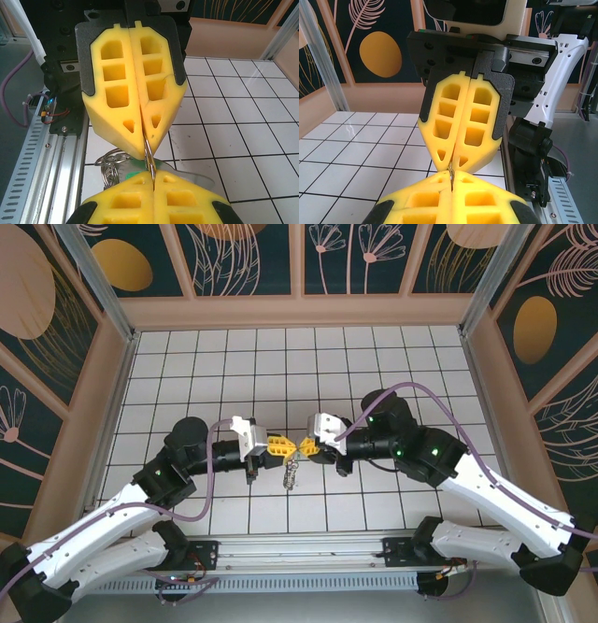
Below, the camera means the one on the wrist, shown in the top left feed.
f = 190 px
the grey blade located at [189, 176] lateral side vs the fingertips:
right
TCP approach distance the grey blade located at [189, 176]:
23.5 cm
